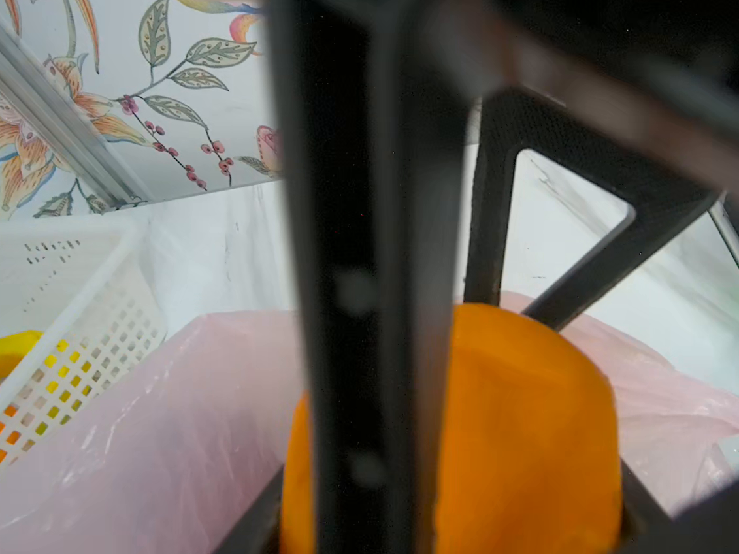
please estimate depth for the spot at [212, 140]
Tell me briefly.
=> About 640 mm from the camera.
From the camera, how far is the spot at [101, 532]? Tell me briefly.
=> 198 mm.
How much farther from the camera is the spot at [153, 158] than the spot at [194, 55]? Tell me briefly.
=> The gap is 128 mm.
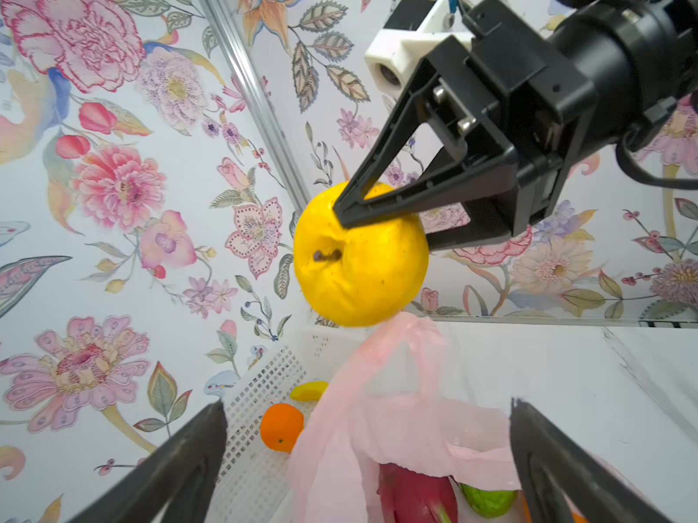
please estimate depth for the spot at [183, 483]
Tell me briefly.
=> About 81 mm from the camera.
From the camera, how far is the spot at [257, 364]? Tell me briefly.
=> 604 mm.
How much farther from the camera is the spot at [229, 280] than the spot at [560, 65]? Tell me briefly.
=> The gap is 529 mm.
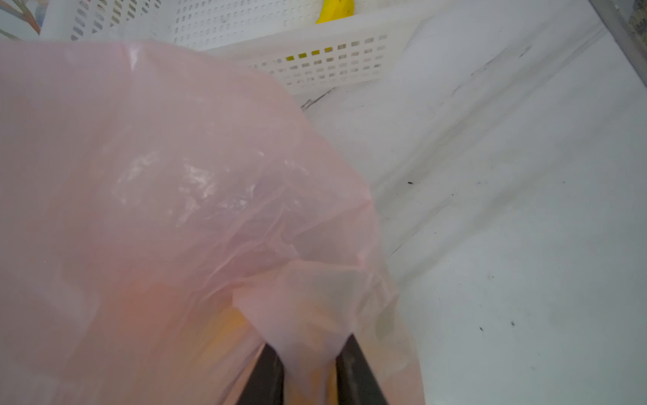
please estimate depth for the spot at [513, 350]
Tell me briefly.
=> About 203 mm from the camera.
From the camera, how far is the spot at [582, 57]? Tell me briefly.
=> 246 mm.
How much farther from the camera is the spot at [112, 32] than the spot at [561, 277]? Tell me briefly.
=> The gap is 44 mm.
